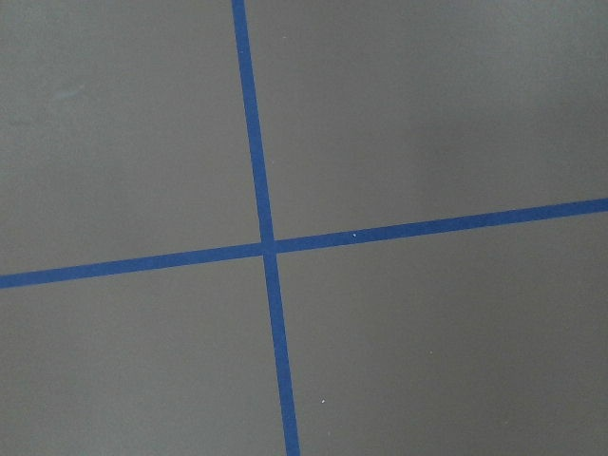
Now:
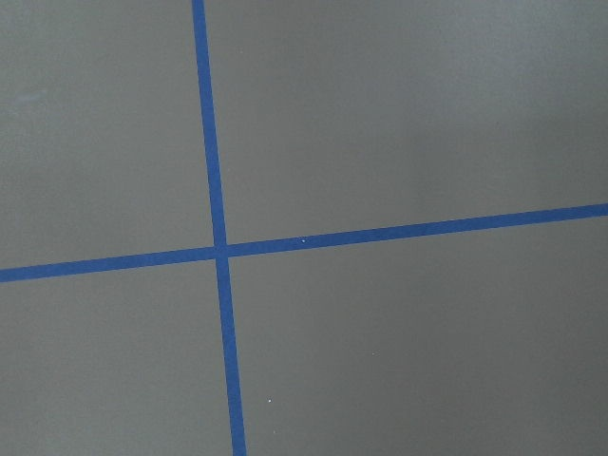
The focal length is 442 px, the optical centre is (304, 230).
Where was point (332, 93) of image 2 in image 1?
[382, 77]
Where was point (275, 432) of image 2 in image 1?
[329, 434]
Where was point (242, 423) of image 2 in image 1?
[295, 424]
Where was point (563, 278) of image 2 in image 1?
out of view
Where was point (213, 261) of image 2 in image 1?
[260, 258]
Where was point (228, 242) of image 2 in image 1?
[275, 238]
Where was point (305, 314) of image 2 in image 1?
[358, 312]
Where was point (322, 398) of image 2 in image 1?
[377, 398]
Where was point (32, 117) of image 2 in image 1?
[71, 113]
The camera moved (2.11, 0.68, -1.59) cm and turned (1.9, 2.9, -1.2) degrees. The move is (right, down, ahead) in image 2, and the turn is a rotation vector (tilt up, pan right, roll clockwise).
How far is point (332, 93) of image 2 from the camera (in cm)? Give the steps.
In image 1: (382, 77)
Lens distortion: small
Corrected for the turn = (382, 77) rotated by (-1.9, -2.9, 1.2) degrees = (361, 96)
Disparity in x = 361 − 332 = 29 px
Pixels from centre = 361 − 304 = 57 px
Depth = (focal length × move right − pixels from centre × move ahead) ÷ disparity = (442 × 2.11 − 57 × (-1.59)) ÷ 29 = (932.62 − (-90.63)) ÷ 29 = 1023.25 ÷ 29 = 35.3 cm
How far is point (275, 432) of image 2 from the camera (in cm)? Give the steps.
In image 1: (329, 434)
Lens distortion: small
Corrected for the turn = (329, 434) rotated by (-1.9, -2.9, 1.2) degrees = (302, 452)
Disparity in x = 302 − 275 = 27 px
Pixels from centre = 302 − 304 = -2 px
Depth = (focal length × move right − pixels from centre × move ahead) ÷ disparity = (442 × 2.11 − (-2) × (-1.59)) ÷ 27 = (932.62 − 3.18) ÷ 27 = 929.44 ÷ 27 = 34.4 cm
